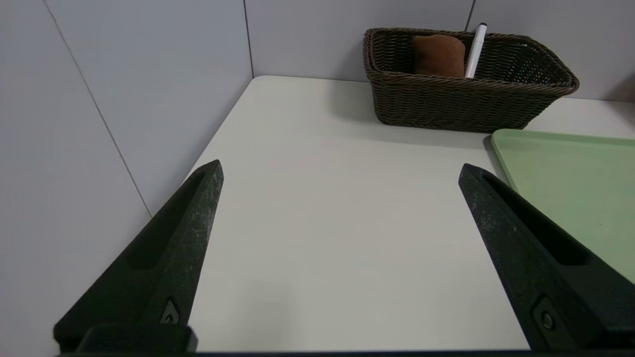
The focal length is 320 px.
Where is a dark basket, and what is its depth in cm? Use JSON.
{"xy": [461, 102], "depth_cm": 46.5}
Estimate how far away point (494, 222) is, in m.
0.100
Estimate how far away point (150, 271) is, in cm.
7.2
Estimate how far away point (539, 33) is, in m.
0.550
